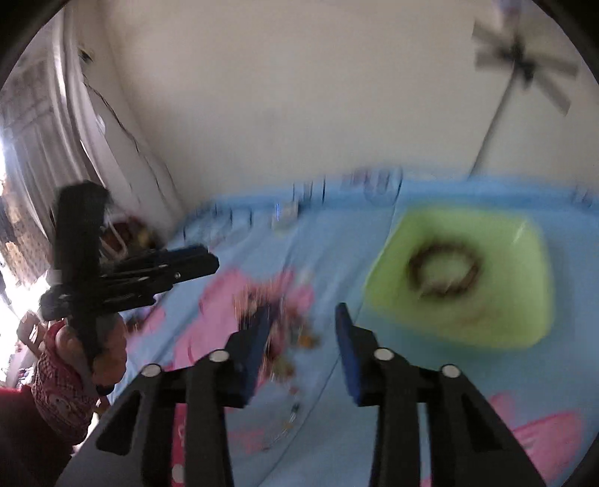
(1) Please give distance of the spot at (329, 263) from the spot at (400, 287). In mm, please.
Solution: About 114 millimeters.
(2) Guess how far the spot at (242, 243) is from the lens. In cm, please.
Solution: Maybe 46.8 centimeters.
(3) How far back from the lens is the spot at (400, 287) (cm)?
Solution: Roughly 23.1 centimeters.
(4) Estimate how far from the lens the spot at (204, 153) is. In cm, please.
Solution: It's about 57.9 centimeters away.
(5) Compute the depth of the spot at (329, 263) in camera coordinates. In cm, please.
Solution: Around 32.0 centimeters.
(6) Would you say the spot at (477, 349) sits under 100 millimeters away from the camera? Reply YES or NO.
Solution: NO
